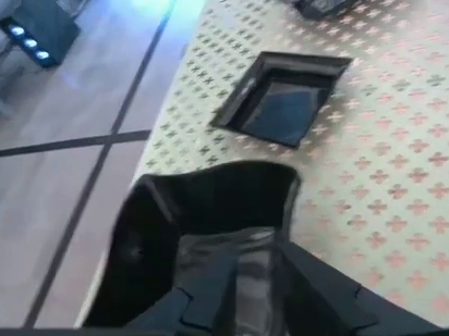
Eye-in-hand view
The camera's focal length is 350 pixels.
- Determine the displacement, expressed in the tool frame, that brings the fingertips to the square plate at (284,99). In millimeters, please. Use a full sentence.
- The fingertips will meet the square plate at (284,99) after a gripper-frame move of 24 millimetres right, 40 millimetres up and 119 millimetres forward.
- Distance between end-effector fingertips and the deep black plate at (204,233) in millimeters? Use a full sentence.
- The gap from the gripper tips to the deep black plate at (204,233) is around 76 millimetres.
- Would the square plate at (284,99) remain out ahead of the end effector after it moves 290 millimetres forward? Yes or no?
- No
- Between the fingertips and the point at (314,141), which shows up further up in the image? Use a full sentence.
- The point at (314,141) is further up in the image.
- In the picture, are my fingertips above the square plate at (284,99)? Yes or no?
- No.
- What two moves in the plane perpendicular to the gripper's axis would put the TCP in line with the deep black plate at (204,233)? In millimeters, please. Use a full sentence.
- Aligning the claw with the deep black plate at (204,233) in gripper coordinates takes 22 millimetres left and 23 millimetres down.
